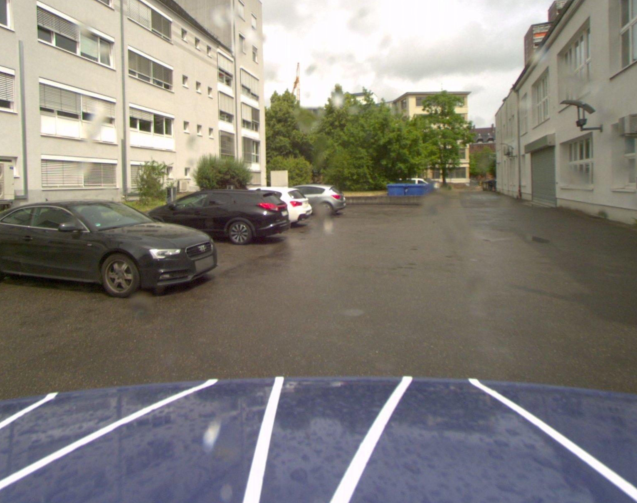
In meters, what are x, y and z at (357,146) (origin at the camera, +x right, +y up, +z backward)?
(3.13, 9.10, -32.00)

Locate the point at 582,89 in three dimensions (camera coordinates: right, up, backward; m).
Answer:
(10.85, 6.84, -16.10)

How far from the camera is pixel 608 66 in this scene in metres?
12.7

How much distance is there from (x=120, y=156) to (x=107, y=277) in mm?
15240

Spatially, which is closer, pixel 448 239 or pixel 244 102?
pixel 448 239

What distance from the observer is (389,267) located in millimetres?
7604

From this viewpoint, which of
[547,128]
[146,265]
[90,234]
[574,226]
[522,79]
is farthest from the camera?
[522,79]

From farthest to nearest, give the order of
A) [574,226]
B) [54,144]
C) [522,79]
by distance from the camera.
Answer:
[522,79], [54,144], [574,226]

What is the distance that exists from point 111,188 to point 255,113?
20185 millimetres

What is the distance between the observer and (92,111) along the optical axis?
1573 cm

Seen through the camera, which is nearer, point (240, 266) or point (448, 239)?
point (240, 266)

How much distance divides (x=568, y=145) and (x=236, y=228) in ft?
56.5

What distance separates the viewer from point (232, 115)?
2995 centimetres

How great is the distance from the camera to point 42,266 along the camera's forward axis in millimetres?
5376

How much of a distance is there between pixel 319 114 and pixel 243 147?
27.1 m

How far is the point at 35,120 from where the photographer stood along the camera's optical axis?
13.1 meters

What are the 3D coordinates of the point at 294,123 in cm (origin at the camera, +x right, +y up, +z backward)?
(-323, 1567, -4458)

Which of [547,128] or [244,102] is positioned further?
[244,102]

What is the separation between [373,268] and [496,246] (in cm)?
435

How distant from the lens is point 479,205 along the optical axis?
2454cm

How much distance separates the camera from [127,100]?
17756 millimetres

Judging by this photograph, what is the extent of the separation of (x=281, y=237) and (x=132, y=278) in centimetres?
554

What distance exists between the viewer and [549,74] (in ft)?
69.4
